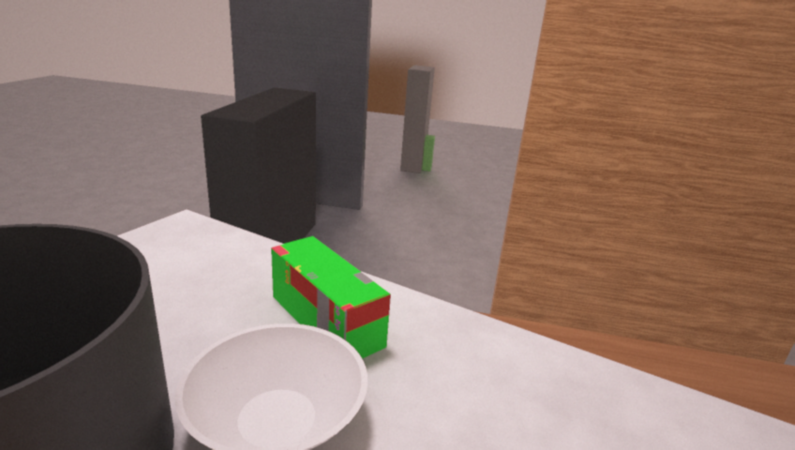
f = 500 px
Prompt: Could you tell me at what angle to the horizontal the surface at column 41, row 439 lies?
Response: 90 deg.

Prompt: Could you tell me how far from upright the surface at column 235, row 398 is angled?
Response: 48 deg.

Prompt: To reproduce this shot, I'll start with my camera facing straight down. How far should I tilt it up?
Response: 65 deg.

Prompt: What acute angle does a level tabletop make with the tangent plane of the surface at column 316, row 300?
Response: 90 deg.

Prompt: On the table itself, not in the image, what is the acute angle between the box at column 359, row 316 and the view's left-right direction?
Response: 51 deg.

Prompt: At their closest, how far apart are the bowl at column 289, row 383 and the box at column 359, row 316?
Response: 8 mm.

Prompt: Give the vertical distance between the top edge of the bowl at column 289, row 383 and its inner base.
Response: 30 mm.

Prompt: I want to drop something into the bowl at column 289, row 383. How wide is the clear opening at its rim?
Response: 101 mm.

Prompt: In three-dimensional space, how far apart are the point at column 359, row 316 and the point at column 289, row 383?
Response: 63 mm.

